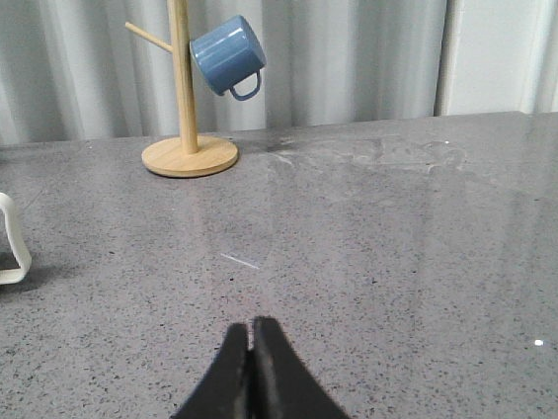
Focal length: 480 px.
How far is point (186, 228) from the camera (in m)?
0.47
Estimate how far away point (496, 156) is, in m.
0.59
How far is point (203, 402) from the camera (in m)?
0.08
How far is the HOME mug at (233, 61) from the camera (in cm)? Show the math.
Actual span ≈ 8.1 cm
Opposite edges: (204, 78), (261, 46)
Span in pixels = sqrt((261 - 204)^2 + (78 - 46)^2) = 65 px
Distance = focal length * actual span / span in pixels = 480 * 8.1 / 65 = 59.8 cm
